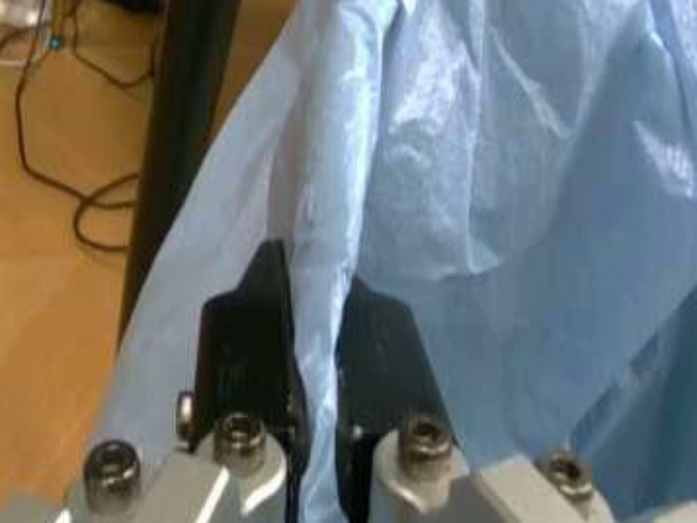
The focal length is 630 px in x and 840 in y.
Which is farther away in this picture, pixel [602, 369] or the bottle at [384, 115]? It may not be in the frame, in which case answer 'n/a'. n/a
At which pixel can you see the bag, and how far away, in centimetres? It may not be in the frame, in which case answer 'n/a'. [561, 120], 14 centimeters
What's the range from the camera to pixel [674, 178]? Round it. 14 centimeters
